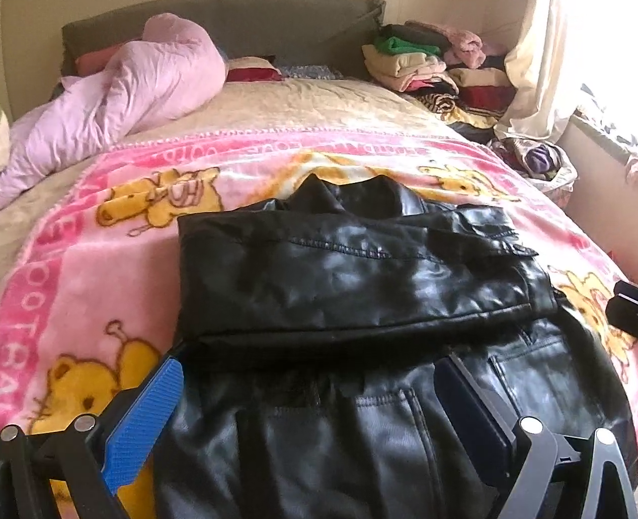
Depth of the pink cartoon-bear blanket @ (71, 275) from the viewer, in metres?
0.284 metres.
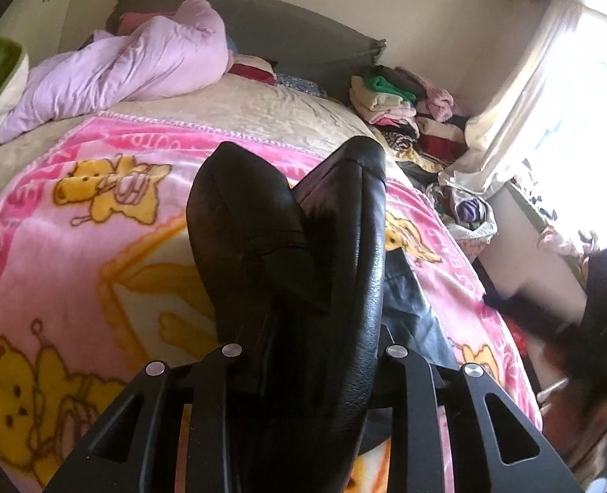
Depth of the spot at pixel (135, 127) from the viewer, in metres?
0.461 metres.
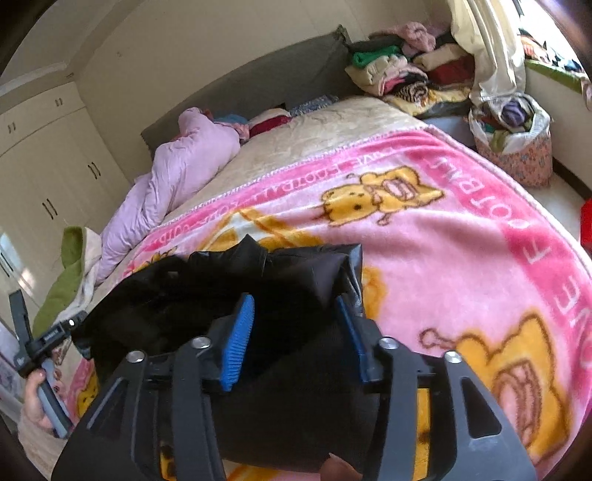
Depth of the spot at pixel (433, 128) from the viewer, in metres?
0.487 metres.
